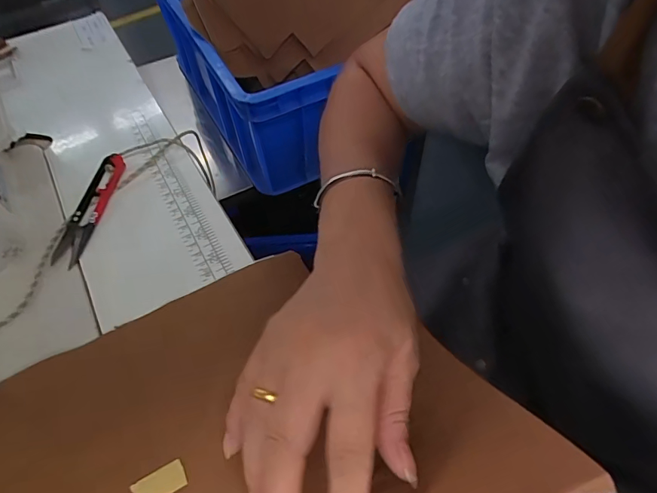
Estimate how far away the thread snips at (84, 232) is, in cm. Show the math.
Edge pixels: (112, 154), (53, 264)
Actual span ≈ 9.9 cm
Span in the image = √((112 - 53)² + (264 - 154)²) = 125 px
Focal length ≈ 430 px
Distance from the camera = focal length · actual span / span in the image = 430 · 9.9 / 125 = 34.1 cm
